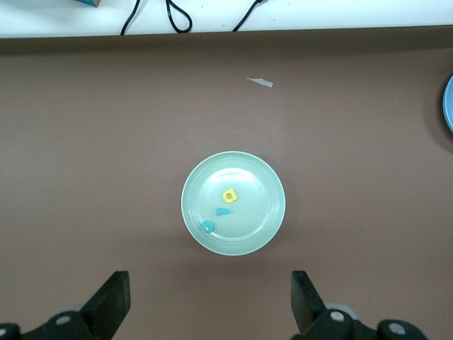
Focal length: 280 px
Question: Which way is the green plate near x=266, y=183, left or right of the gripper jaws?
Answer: Right, I think.

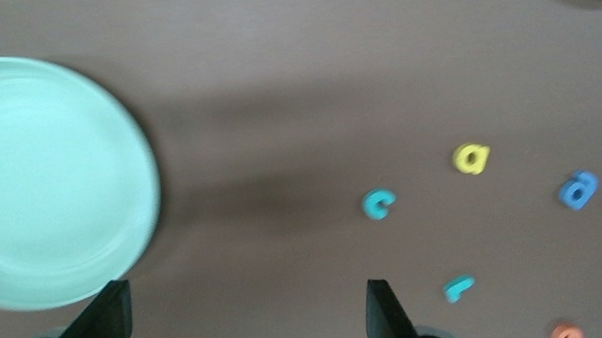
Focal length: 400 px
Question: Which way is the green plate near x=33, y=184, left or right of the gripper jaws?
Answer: Left, I think.

